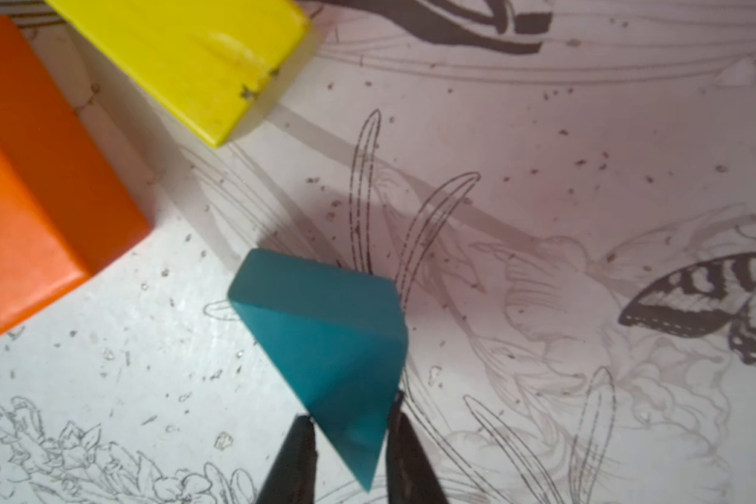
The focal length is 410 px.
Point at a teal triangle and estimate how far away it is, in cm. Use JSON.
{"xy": [320, 315], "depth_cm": 8.9}
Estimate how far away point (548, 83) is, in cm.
10.5
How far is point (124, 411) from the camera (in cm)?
12.8
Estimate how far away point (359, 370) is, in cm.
9.0
